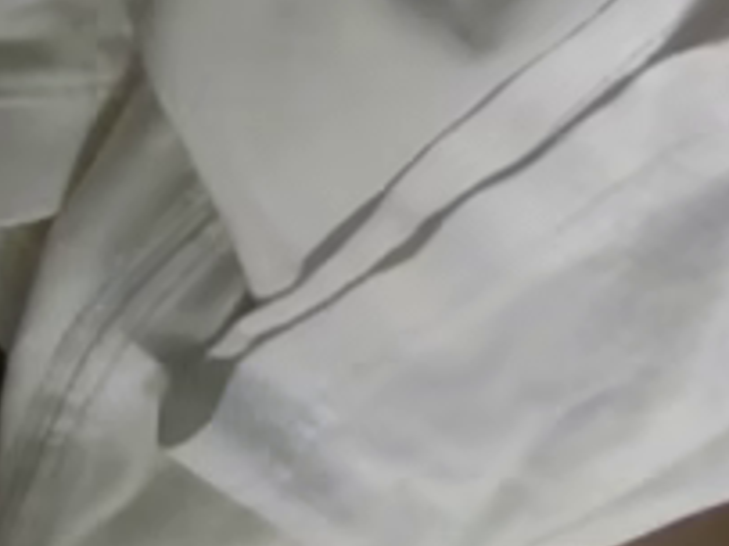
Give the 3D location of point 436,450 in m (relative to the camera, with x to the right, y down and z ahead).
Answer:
(0.014, 0.032, 0.210)

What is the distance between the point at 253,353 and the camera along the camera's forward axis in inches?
7.80

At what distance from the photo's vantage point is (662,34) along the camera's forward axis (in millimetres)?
195

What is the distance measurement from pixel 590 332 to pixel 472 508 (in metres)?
0.040

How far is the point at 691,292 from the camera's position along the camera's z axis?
207 millimetres

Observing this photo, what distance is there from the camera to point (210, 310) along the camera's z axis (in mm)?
209

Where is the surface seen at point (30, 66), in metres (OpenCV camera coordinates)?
(-0.051, -0.032, 0.196)

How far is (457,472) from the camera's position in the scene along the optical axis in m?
0.212

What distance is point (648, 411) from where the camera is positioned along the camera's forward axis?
0.216 meters

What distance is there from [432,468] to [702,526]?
0.299 feet

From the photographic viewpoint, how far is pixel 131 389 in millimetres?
214

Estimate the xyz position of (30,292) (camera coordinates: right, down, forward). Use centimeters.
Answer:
(-5.5, 0.4, 21.1)

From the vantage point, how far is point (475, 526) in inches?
8.58

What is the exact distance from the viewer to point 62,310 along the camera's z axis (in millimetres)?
211

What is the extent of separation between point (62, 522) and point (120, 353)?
3.4 centimetres

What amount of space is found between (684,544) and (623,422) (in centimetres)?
7.1
